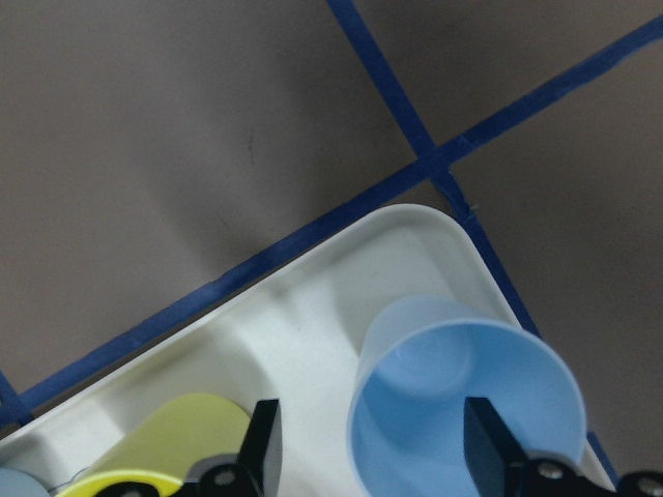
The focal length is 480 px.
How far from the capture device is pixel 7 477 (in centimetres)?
22.8

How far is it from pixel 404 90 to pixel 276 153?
0.217ft

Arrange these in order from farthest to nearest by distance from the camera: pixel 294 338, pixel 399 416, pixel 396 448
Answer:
pixel 294 338, pixel 399 416, pixel 396 448

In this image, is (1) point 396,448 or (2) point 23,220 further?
(2) point 23,220

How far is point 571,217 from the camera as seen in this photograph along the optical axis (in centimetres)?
23.0

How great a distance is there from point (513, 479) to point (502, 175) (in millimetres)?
149

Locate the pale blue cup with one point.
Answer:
(420,399)

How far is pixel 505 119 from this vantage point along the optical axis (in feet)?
0.733

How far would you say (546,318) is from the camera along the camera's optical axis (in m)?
0.236

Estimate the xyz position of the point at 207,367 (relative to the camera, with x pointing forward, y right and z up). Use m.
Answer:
(0.234, -0.062, -0.057)

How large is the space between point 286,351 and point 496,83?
0.526ft

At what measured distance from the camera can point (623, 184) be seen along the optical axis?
22.8cm

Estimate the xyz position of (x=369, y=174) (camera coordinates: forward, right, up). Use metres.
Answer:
(0.226, 0.016, 0.036)

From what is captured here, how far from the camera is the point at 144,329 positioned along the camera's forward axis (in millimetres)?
234

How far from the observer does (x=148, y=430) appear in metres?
0.193

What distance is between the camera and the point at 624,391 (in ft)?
0.791

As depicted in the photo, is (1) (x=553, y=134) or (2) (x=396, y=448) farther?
(1) (x=553, y=134)

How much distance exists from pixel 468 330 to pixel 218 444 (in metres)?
0.121
